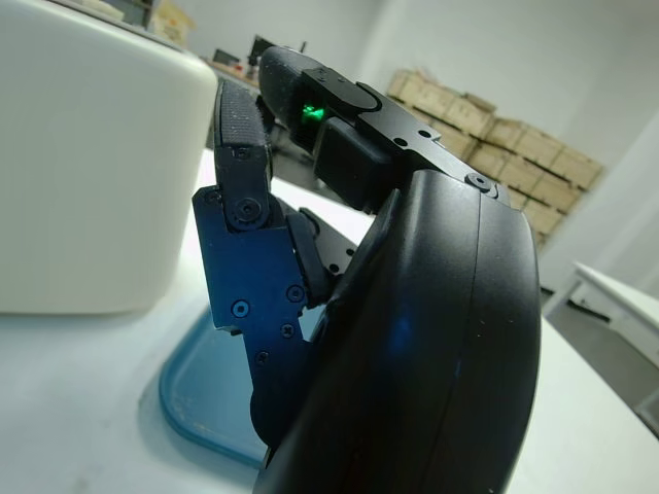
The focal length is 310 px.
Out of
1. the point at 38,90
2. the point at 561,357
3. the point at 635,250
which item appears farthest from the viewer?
the point at 635,250

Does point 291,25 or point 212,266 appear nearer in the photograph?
point 212,266

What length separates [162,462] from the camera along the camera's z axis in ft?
0.538

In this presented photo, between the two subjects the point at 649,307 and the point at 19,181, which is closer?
the point at 19,181

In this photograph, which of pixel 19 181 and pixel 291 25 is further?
pixel 291 25

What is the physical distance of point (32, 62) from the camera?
0.127 metres

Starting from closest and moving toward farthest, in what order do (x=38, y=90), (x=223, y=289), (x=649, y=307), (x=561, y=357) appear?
(x=223, y=289)
(x=38, y=90)
(x=561, y=357)
(x=649, y=307)

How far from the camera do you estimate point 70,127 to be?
0.482 feet

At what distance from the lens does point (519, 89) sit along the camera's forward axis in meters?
3.089

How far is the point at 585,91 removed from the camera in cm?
301.0

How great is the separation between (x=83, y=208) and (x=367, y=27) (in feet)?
12.780

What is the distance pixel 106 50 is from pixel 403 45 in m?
3.603

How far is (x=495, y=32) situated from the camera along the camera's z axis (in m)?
2.898

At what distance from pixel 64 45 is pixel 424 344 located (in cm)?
17.9

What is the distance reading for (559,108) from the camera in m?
3.105

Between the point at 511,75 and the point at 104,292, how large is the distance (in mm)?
3888

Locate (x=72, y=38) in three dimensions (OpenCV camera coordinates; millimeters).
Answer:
(-105, -86, 128)

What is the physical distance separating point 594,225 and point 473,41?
2.157 metres

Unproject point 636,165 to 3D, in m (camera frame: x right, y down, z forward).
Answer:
(2.911, -0.700, 2.744)

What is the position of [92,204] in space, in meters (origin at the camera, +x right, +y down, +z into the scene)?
(-0.127, -0.021, 0.172)

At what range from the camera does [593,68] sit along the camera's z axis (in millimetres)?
2920

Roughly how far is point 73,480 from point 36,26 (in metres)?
0.203

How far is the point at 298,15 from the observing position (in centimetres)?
336.6
